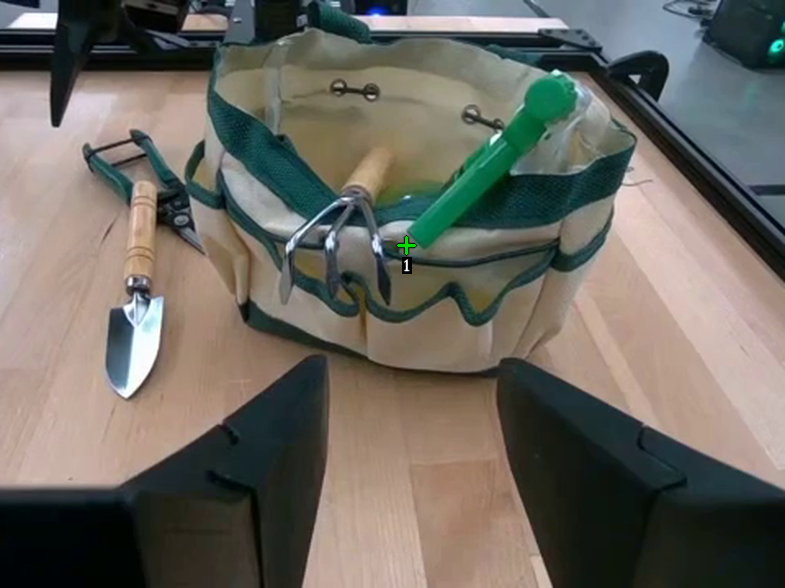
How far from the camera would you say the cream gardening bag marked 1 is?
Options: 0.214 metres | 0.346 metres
0.214 metres
